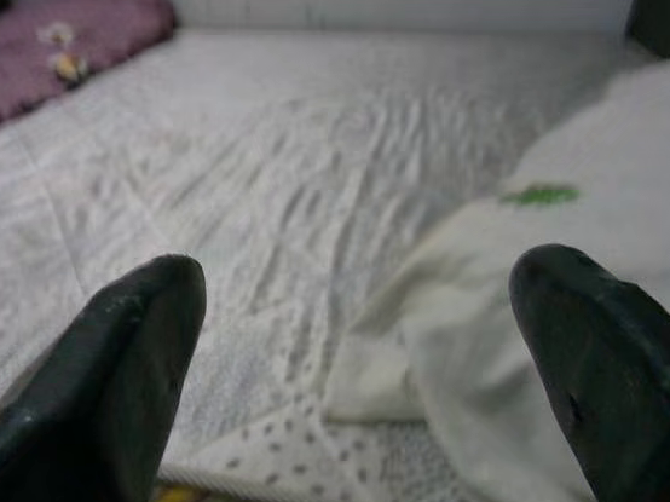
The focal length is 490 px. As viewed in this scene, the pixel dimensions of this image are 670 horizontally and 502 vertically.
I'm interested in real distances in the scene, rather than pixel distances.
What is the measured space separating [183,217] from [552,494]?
0.448 metres

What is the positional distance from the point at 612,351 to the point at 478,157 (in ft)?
2.160

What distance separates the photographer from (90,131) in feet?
2.621

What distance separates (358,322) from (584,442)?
293 mm

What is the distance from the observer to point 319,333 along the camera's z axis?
406 millimetres

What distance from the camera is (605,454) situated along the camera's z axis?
2.90 inches

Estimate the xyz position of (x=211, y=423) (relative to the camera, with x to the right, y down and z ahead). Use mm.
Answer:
(-85, 118, 336)

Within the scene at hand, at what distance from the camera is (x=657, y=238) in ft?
0.890

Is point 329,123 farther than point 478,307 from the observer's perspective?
Yes

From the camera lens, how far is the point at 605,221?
291 millimetres

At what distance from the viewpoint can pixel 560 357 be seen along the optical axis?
0.279 ft

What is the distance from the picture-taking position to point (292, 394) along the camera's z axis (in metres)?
0.355

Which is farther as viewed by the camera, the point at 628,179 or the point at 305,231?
the point at 305,231

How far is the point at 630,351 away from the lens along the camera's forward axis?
66 mm

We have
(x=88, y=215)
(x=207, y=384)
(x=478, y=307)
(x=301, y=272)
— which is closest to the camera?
(x=478, y=307)

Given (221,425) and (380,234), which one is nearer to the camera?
(221,425)

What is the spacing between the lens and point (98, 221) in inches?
22.06

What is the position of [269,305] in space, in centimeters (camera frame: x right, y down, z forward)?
(-5.9, 4.8, 43.5)

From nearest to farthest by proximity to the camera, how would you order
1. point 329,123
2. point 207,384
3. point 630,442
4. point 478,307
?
point 630,442 < point 478,307 < point 207,384 < point 329,123

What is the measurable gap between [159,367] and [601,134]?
0.394m

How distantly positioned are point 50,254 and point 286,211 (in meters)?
0.253

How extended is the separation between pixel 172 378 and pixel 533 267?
0.227 ft

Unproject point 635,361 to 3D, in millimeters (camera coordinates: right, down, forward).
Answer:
(39, 14, 64)
